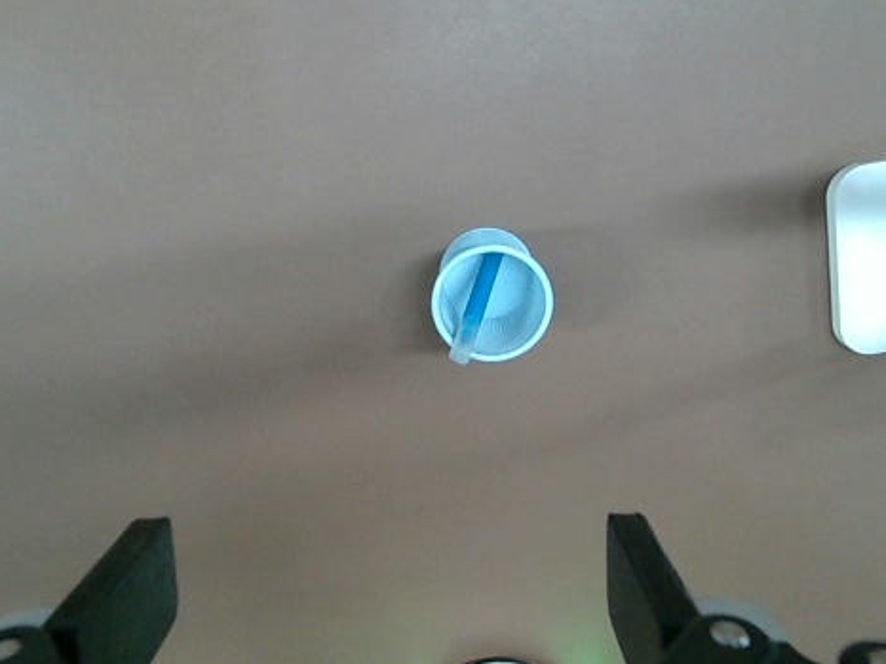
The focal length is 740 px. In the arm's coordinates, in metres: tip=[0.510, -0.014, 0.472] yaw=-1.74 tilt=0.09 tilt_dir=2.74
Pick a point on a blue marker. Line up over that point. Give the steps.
Blue marker: at (487, 271)
Going straight down, the gripper lands at: (432, 219)
Error right in the picture ≈ 0.045 m
Error up in the picture ≈ -0.035 m
Picture right, in the arm's axes = (cos(yaw), sin(yaw)) = (cos(-1.74), sin(-1.74)) = (-0.168, -0.986)
Picture up, in the arm's axes = (-sin(yaw), cos(yaw)) = (0.986, -0.168)
Move = error right × picture right + error up × picture up = 0.045 × (-0.168, -0.986) + (-0.035) × (0.986, -0.168) = (-0.042, -0.038) m
New position = tip + move = (0.510, -0.014) + (-0.042, -0.038) = (0.468, -0.052) m
Length of the move = √((-0.042)² + (-0.038)²) = 0.057 m
Already lined up (within 0.02 m)? 0.057 ≥ 0.02, so no
